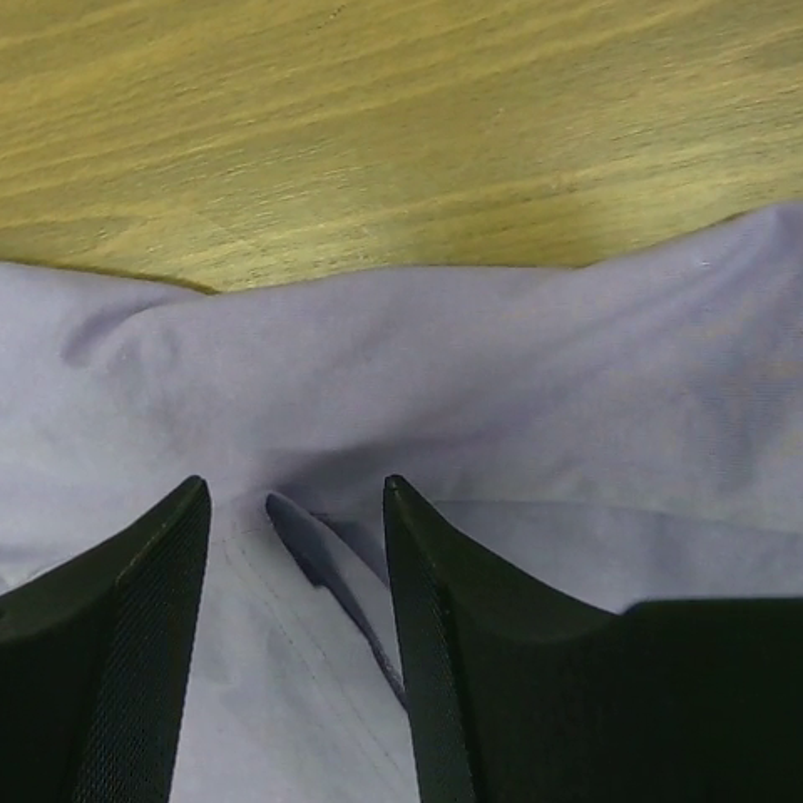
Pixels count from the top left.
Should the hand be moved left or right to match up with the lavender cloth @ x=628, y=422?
Right.

